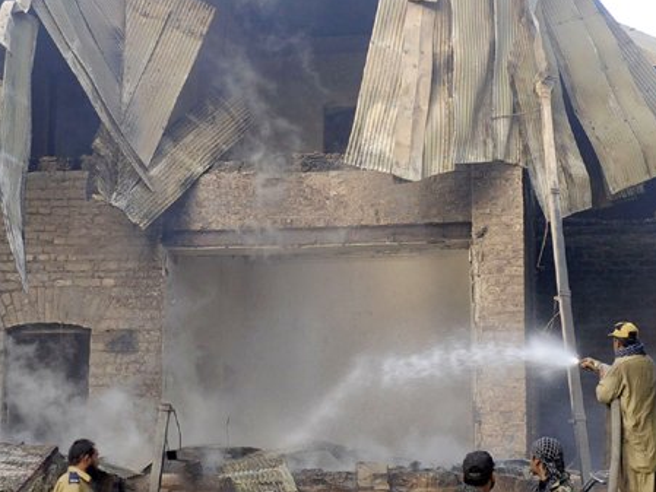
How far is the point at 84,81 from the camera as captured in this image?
16.0m

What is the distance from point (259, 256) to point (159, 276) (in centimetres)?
194

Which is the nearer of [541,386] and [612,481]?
[612,481]

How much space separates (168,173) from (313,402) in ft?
16.2

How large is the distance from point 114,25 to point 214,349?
516cm

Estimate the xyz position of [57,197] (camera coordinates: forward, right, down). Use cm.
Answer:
(1833, -357, -64)

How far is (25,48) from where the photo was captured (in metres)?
15.3

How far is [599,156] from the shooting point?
16.7 meters

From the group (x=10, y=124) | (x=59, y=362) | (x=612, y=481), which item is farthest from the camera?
(x=59, y=362)

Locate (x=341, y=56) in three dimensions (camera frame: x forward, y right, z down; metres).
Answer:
(20.25, 0.18, -2.73)

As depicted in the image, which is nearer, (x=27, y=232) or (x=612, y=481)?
(x=612, y=481)

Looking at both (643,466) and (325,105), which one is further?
(325,105)

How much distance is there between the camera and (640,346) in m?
10.3

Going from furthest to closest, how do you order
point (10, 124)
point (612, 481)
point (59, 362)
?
point (59, 362) > point (10, 124) > point (612, 481)

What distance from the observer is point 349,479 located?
14.1m

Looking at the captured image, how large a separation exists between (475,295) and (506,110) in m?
2.19

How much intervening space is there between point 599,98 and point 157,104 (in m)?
5.34

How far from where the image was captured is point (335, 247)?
17.6 meters

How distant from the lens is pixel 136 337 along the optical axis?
17.7 metres

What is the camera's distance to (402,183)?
17.2m

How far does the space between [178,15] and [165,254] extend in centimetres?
303

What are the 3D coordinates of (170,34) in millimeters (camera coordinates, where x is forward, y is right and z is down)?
(17456, -1975, -2652)

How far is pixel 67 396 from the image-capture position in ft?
59.0
